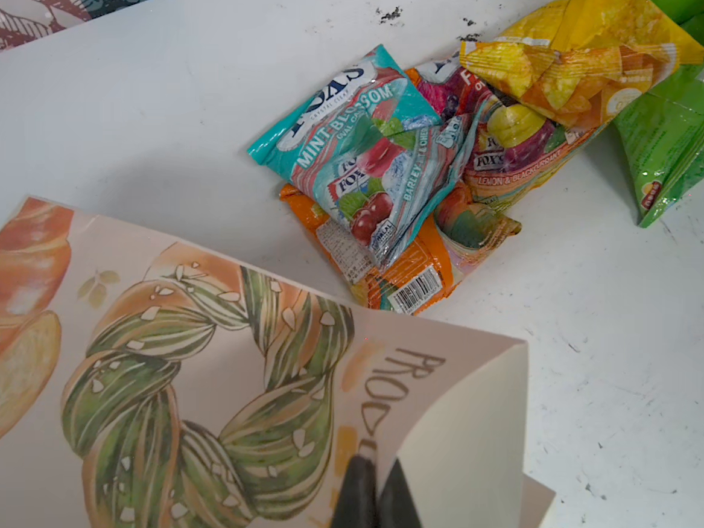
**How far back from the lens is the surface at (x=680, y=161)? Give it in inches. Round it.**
About 11 inches

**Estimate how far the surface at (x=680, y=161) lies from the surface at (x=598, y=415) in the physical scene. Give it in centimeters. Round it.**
About 18 centimeters

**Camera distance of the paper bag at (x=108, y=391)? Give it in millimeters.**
About 164 millimeters

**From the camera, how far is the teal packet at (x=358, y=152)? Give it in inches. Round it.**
About 11 inches

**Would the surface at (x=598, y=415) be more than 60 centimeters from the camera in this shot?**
No

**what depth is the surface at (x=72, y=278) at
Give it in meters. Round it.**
About 0.19 meters

